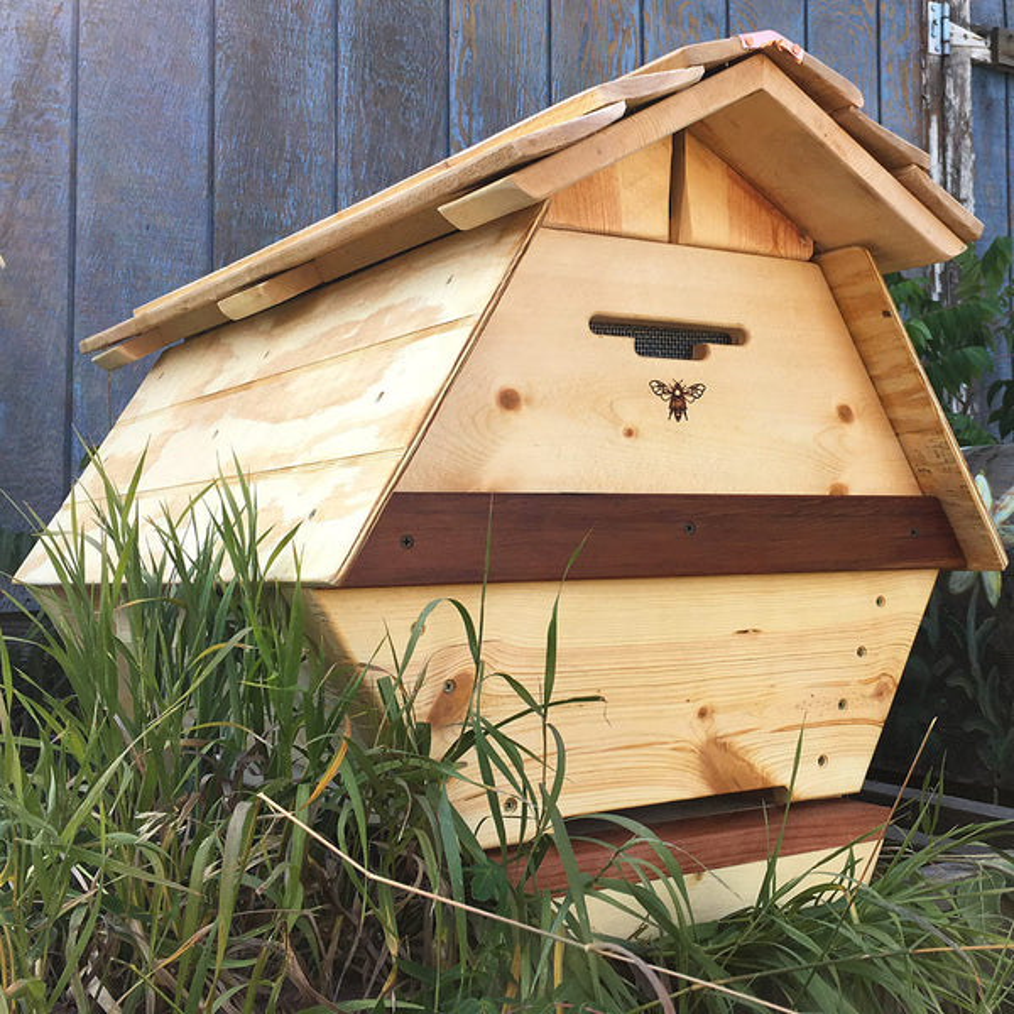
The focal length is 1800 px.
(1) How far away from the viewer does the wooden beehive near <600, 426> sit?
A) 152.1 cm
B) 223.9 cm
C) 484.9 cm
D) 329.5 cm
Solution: A
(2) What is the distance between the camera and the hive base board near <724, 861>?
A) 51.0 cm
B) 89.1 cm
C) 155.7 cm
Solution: C
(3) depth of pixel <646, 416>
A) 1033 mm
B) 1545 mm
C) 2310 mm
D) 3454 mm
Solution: B
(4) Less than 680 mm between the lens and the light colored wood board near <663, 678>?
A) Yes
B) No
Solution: B
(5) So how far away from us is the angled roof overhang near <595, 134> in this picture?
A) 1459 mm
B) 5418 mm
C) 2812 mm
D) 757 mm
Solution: A
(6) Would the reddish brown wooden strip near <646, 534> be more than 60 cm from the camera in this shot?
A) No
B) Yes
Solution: B
